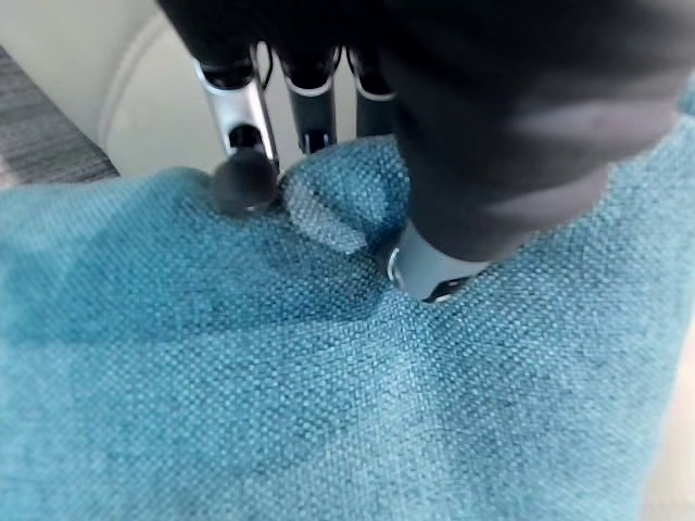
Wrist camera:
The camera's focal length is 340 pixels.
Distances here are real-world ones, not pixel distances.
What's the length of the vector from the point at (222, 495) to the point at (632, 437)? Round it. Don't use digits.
five inches
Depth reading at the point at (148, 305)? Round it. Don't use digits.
five inches
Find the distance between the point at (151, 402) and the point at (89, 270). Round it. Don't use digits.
two inches
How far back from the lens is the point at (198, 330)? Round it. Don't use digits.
five inches
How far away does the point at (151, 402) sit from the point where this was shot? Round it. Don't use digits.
four inches
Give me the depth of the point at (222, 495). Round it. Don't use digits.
four inches
